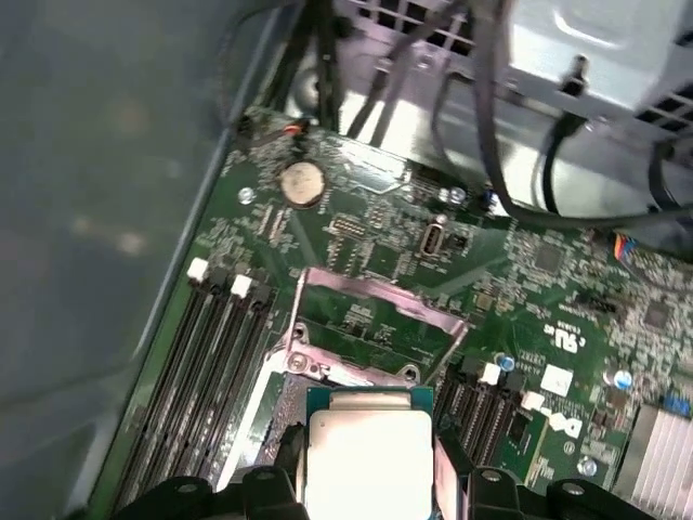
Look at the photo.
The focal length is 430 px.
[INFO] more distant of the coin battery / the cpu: the coin battery
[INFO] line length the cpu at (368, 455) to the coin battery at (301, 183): 5 inches
